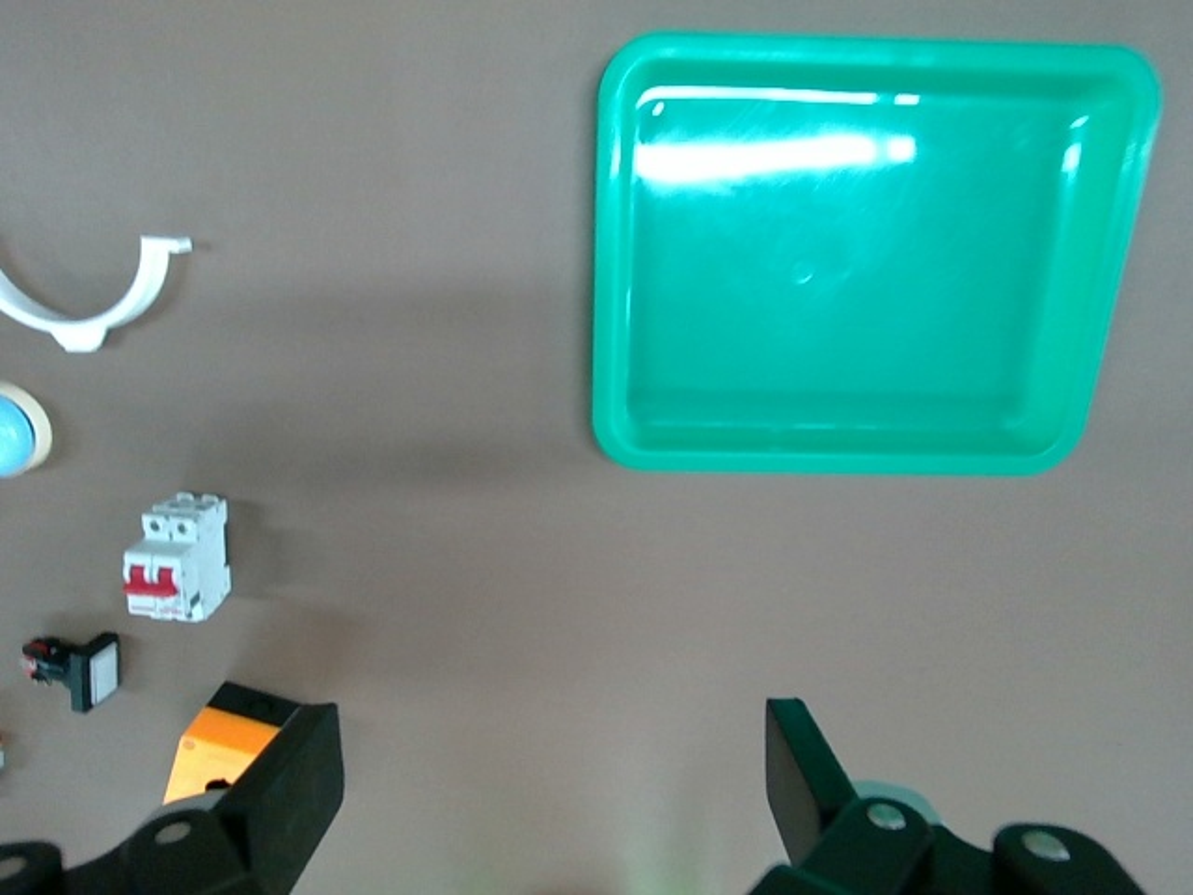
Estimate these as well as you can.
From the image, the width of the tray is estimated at 334mm.
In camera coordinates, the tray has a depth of 450mm.
